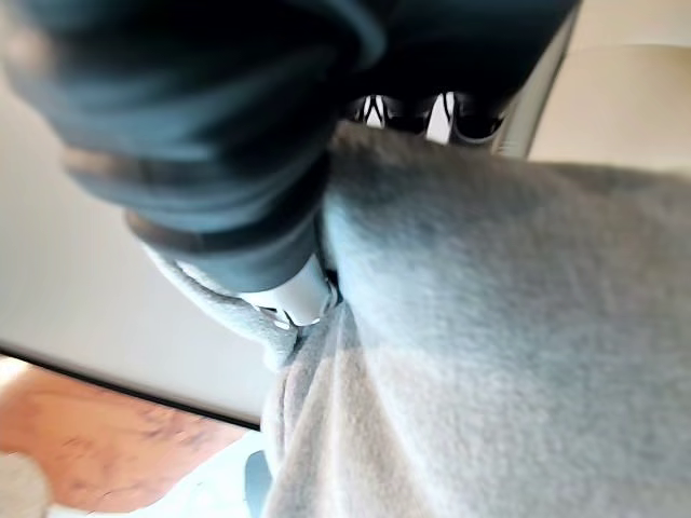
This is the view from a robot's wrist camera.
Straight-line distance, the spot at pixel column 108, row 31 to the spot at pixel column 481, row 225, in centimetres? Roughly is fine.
~8cm

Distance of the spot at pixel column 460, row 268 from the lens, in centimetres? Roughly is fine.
Roughly 9cm from the viewpoint.

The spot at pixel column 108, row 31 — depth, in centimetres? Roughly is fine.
About 4cm.

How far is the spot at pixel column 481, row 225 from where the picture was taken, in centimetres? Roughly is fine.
Somewhere near 9cm.

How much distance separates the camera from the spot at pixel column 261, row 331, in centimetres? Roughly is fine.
It's 12cm away.

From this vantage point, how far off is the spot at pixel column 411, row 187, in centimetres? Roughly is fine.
Approximately 9cm.

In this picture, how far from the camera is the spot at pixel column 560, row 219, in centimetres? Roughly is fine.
It's 9cm away.

